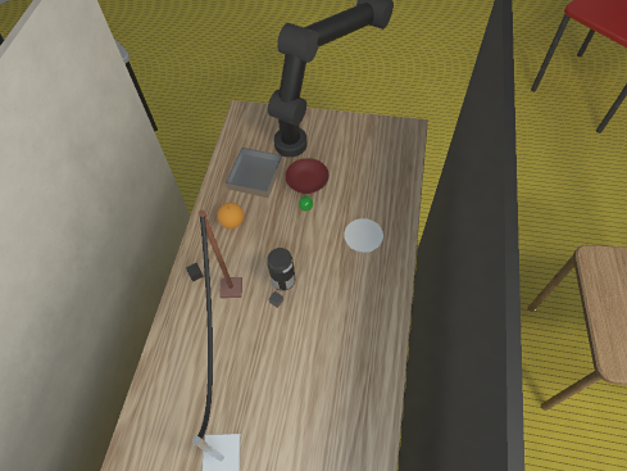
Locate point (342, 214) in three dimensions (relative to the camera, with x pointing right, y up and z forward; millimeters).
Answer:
(78, 55, 1331)

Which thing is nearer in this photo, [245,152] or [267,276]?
[267,276]

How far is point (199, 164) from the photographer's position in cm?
243.3

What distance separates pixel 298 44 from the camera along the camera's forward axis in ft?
3.952

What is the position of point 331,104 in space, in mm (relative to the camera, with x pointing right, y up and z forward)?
(92, 681, 2614)

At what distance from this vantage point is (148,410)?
3.541 ft

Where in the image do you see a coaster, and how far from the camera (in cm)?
(363, 235), 129.2 cm

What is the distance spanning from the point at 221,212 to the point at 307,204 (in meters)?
0.224

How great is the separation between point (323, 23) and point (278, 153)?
36.8 cm

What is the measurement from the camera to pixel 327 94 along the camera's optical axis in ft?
8.708

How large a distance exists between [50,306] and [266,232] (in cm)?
61.3

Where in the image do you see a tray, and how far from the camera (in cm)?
(254,172), 141.0 cm

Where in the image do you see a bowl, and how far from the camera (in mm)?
[307,176], 1396 mm

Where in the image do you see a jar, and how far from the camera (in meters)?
[281, 268], 1.121 meters

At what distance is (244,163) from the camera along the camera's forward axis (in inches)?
56.24

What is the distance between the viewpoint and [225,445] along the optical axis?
3.358 feet

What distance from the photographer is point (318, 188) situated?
1367 mm

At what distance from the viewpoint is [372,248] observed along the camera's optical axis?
4.171 feet

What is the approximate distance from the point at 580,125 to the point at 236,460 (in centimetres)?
230.1
